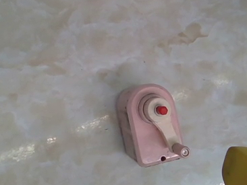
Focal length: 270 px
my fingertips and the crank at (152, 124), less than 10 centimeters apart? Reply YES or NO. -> NO
